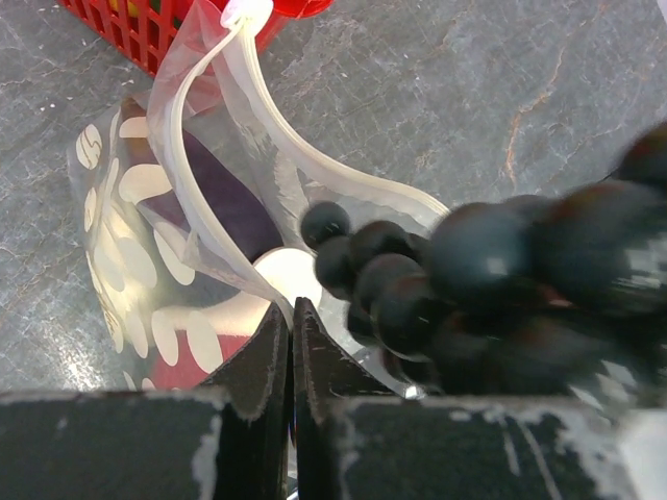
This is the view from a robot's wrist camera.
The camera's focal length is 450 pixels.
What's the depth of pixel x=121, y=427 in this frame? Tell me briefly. Along the camera's viewing axis, pixel x=121, y=427 is 1.2 inches out.
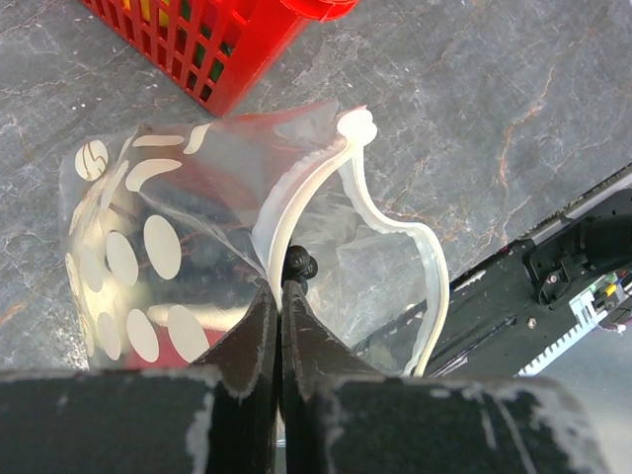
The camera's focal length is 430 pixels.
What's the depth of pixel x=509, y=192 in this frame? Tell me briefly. Along the camera's viewing axis, pixel x=509, y=192 is 19.4 inches out.
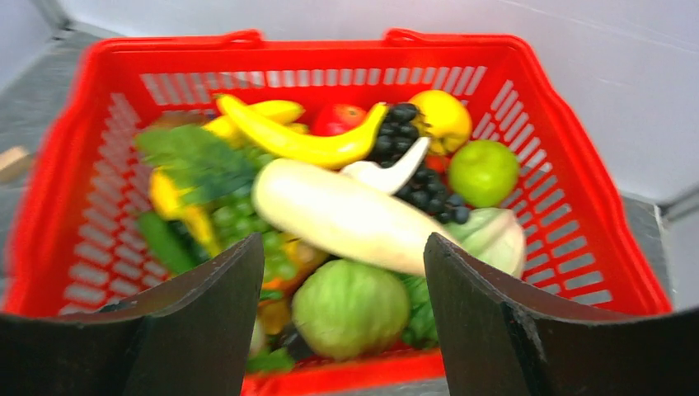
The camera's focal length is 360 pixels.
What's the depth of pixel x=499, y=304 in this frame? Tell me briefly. Along the camera's viewing axis, pixel x=499, y=304 is 3.0 inches out.
